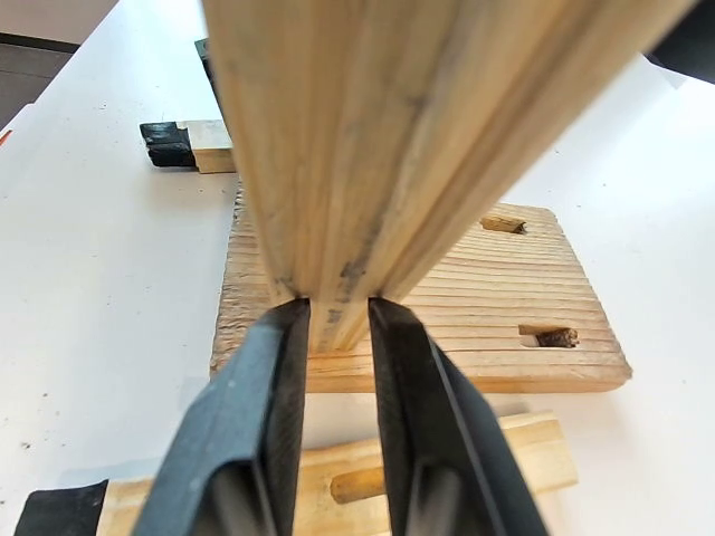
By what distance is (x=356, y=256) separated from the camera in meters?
0.082

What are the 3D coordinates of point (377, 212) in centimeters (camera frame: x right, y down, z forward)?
(0.5, -1.5, 6.9)

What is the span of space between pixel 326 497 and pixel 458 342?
93 millimetres

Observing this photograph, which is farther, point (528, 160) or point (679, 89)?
point (679, 89)

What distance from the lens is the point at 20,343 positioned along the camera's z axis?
162 mm

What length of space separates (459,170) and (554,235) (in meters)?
0.206

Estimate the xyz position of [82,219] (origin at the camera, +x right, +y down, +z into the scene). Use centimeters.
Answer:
(-16.3, -4.1, 20.4)

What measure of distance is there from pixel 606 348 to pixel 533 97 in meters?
0.189

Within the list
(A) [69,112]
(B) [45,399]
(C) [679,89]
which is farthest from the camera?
(C) [679,89]

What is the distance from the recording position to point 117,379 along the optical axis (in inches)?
6.37

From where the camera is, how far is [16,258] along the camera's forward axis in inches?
7.25

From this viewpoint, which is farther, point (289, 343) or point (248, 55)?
point (289, 343)

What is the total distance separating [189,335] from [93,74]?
255 millimetres

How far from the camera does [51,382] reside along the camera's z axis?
15.6 centimetres

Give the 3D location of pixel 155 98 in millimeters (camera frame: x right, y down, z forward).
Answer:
(-158, -151, 273)

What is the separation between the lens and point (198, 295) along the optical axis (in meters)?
0.191

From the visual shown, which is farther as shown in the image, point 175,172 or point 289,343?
point 175,172

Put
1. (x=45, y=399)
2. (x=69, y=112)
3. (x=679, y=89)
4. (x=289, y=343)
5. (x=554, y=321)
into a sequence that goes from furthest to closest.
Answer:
1. (x=679, y=89)
2. (x=69, y=112)
3. (x=554, y=321)
4. (x=45, y=399)
5. (x=289, y=343)

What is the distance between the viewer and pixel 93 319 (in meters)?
0.174

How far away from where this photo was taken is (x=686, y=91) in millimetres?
524

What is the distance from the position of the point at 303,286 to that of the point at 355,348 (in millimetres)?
68

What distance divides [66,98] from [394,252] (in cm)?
31.6

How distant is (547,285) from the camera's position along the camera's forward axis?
20.5 cm
